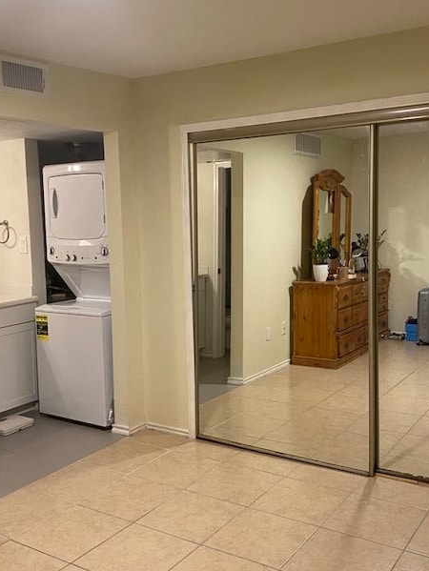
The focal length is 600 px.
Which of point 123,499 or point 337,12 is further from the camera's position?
point 123,499

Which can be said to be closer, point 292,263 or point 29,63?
point 29,63

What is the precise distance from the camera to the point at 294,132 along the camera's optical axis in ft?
11.3

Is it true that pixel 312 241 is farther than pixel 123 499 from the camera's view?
Yes

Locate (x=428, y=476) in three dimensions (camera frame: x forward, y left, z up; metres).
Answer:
(3.35, -1.17, -1.04)

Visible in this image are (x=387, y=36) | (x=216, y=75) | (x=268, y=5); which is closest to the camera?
(x=268, y=5)

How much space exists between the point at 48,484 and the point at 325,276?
2.13m

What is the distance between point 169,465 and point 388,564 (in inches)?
58.2

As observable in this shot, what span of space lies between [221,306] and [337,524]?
1908mm

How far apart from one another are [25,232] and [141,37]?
2.31 m

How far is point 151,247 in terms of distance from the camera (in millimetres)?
4096

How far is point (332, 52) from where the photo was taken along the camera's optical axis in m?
3.18

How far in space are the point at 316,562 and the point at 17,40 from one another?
9.24 feet

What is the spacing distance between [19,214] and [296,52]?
2645mm

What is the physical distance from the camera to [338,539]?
110 inches

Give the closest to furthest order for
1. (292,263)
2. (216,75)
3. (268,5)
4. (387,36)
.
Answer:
(268,5)
(387,36)
(216,75)
(292,263)

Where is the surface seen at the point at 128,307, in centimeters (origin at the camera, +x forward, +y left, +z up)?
(411, 58, -14)

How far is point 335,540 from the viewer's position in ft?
9.14

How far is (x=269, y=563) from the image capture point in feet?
8.63

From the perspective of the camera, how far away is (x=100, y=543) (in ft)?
9.33

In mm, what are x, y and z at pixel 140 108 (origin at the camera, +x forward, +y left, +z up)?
(3992, 496, 1191)

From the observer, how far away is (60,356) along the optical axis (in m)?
4.46

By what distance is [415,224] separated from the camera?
3.46 m
